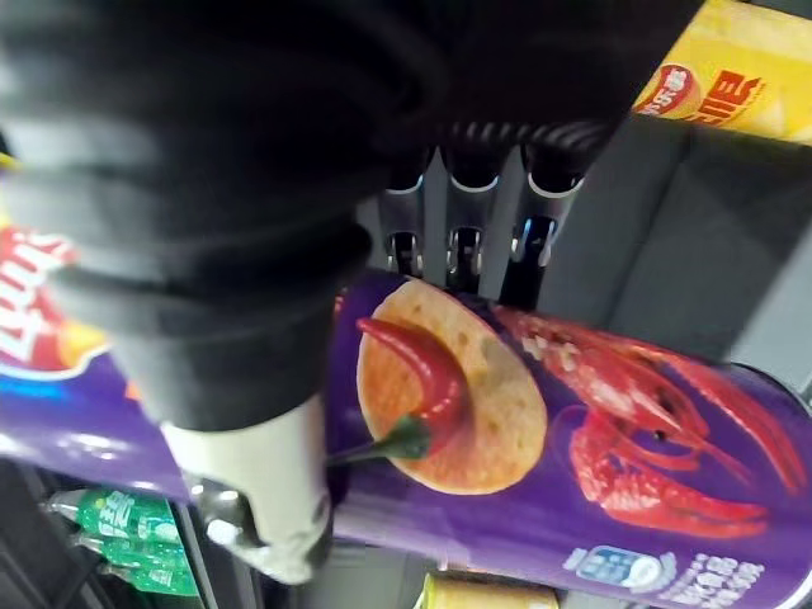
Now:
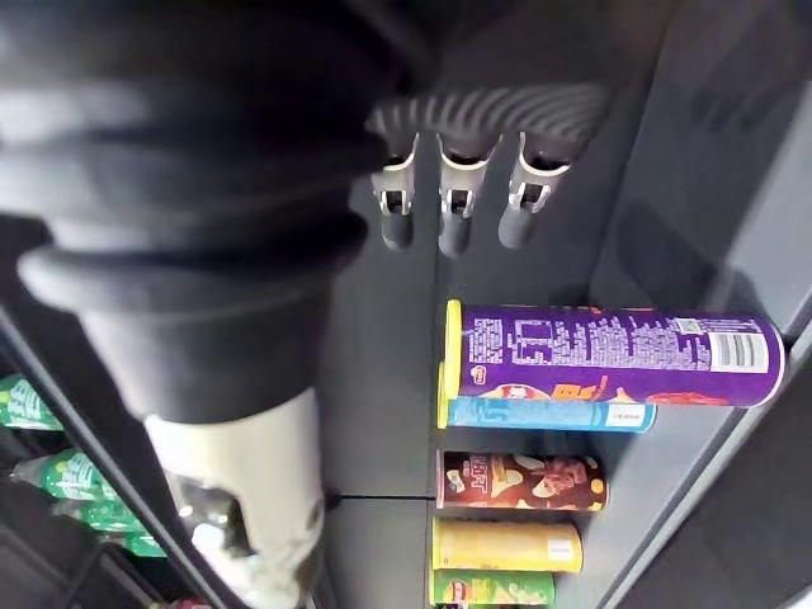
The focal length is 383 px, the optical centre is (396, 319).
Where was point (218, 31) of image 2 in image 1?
on the gripper
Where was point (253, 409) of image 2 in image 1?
on the gripper
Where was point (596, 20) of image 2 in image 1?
on the gripper
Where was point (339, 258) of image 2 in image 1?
on the gripper
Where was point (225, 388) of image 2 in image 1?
on the gripper
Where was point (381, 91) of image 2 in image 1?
on the gripper
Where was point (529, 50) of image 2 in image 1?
on the gripper
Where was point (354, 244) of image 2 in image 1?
on the gripper
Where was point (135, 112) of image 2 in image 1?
on the gripper
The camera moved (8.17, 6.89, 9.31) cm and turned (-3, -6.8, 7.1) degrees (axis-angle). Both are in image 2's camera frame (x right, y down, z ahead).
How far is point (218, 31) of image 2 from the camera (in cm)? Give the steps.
In image 1: it moves with the camera, so can't triangulate
Estimated depth ≈ 4.1 cm
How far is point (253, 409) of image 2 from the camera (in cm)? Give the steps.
In image 1: it moves with the camera, so can't triangulate
Estimated depth ≈ 6.8 cm
